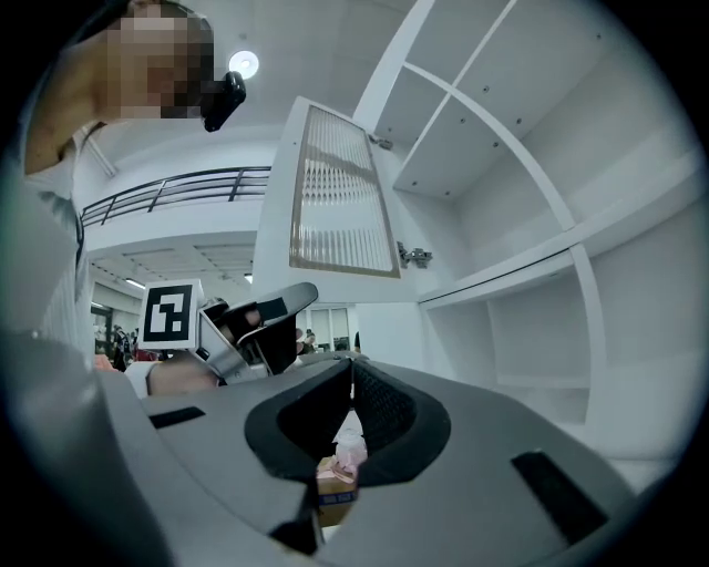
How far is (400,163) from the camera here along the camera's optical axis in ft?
1.54

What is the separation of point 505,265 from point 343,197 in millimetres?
339

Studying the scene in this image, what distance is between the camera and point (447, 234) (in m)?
0.42

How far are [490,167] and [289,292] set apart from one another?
0.56 m

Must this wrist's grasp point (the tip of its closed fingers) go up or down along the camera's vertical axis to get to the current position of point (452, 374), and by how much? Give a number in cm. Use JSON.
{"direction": "down", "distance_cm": 14.2}

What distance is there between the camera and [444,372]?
28.6cm

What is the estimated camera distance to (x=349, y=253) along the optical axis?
32.6cm

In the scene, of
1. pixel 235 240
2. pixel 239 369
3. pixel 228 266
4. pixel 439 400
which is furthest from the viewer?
pixel 228 266

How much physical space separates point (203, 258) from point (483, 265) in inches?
138.19

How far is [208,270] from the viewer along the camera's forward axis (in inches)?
102.35

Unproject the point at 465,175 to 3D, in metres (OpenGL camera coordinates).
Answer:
(0.305, 0.287, -0.369)

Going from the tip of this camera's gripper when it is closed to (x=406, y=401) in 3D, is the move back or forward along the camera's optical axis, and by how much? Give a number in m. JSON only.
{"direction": "back", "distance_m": 0.045}

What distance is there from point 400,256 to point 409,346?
0.609 ft

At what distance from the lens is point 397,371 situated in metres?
0.09

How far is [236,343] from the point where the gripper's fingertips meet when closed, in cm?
11.1

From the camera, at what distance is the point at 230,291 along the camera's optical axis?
132.39 inches

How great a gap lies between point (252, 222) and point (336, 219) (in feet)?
6.05

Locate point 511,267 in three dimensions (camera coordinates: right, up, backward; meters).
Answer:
(0.183, 0.014, -0.155)

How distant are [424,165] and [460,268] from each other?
0.28 m

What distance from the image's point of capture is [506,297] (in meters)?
0.32

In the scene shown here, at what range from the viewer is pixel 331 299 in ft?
0.94

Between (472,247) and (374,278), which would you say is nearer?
(374,278)

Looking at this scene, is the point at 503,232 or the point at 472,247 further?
the point at 472,247

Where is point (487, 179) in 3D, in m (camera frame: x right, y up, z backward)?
(0.361, 0.271, -0.346)

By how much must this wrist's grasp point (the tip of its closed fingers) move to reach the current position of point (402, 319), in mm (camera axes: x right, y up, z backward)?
(102, -27, -216)

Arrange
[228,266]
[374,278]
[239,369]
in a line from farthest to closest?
[228,266] → [374,278] → [239,369]
